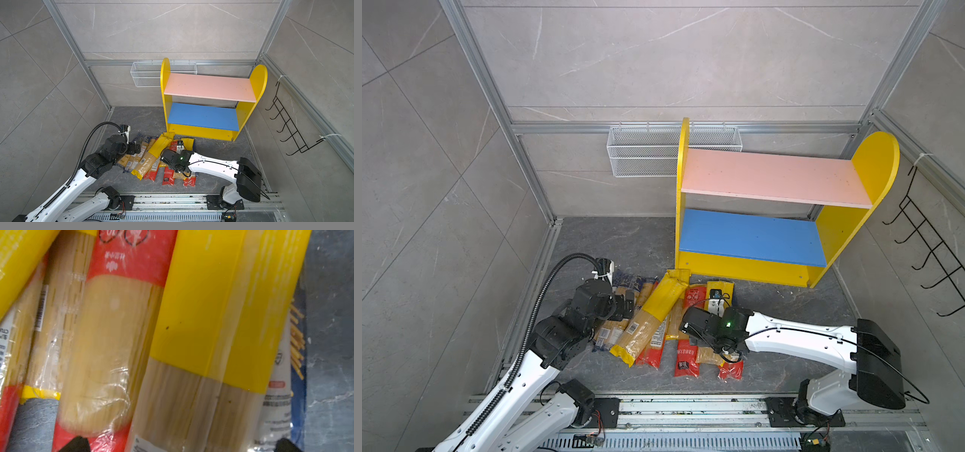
The distance from the camera to the red packet at [126, 250] is 13.9 cm.
The distance from the camera to the spot at [229, 447] is 12.1 cm.
The camera sees the spot at [68, 446] at a depth of 8.3 cm.
The distance from the red packet at [126, 250] to the spot at [349, 392] is 24.9 cm.
The Euclidean distance from the spot at [278, 245] to the spot at [154, 346] measures 9.8 cm.
From the camera's viewpoint, the farther of the spot at [278, 245] and the spot at [32, 350] is the spot at [32, 350].
distance from the spot at [252, 337] to the spot at [229, 447] is roughly 6.5 cm
The z-distance from the camera to the spot at [154, 346] is 13.0 cm.
